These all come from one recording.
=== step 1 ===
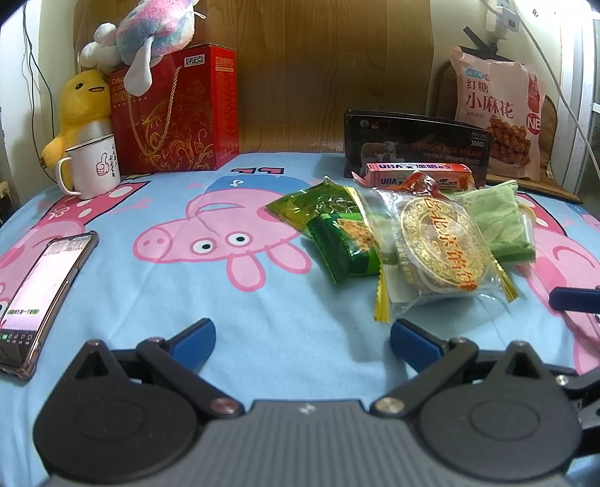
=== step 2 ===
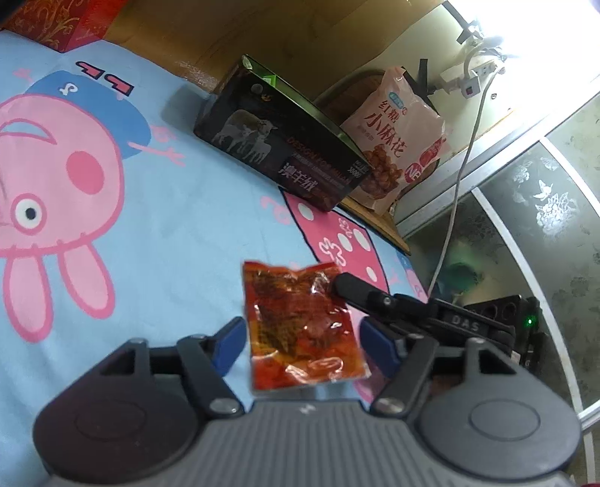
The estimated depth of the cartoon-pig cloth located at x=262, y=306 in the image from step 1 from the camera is 6 inches.
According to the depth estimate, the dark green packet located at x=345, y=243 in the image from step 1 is 7 inches from the camera.
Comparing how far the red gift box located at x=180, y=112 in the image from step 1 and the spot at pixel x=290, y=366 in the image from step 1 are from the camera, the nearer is the spot at pixel x=290, y=366 in the image from step 1.
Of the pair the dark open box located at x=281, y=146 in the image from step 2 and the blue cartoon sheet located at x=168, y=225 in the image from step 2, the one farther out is the dark open box.
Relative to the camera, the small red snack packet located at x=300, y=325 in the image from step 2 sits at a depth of 7 inches.
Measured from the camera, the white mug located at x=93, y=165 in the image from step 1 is 12 inches away.
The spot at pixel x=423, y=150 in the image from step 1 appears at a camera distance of 12 inches.
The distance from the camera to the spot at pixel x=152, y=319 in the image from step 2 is 5 inches.
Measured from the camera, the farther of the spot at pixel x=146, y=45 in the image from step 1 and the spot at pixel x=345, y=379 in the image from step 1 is the spot at pixel x=146, y=45 in the image from step 1.
